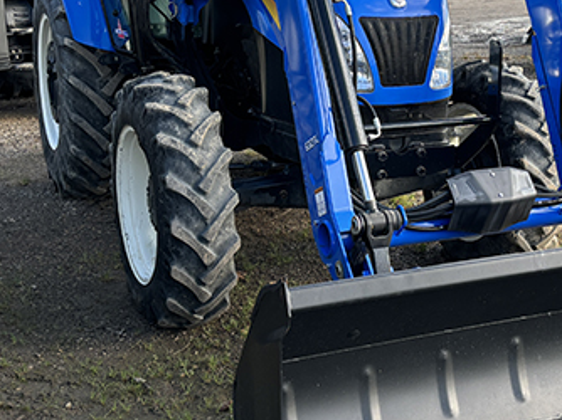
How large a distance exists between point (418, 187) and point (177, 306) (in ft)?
3.83

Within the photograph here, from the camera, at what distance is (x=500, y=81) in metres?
4.26

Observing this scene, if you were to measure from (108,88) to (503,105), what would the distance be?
7.32 ft

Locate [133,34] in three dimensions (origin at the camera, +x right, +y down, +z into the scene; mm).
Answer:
(-750, -908, 4916)

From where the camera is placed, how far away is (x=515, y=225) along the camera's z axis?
3405 millimetres

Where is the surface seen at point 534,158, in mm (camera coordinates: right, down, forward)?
(1129, -228, 4095)

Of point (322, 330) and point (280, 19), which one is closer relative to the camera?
point (322, 330)

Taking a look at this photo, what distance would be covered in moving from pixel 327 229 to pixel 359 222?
0.66 feet

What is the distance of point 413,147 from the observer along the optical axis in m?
4.02

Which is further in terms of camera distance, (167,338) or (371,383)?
(167,338)

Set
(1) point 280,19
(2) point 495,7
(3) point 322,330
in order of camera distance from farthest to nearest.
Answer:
(2) point 495,7 > (1) point 280,19 > (3) point 322,330

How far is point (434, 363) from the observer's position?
3.04m

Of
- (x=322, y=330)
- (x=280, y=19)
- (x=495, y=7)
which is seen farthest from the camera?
(x=495, y=7)

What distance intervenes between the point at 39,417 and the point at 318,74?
161 centimetres

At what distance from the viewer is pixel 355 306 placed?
9.18 feet

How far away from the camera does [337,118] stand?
3.30 m

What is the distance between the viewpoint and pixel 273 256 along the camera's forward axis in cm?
508

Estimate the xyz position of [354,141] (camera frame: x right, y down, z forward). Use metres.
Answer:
(0.25, -0.23, 3.20)

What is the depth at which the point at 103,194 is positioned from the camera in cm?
600

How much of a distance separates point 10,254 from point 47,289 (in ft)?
1.91

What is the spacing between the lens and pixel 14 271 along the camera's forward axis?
500 centimetres

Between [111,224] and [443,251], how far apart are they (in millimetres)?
2024
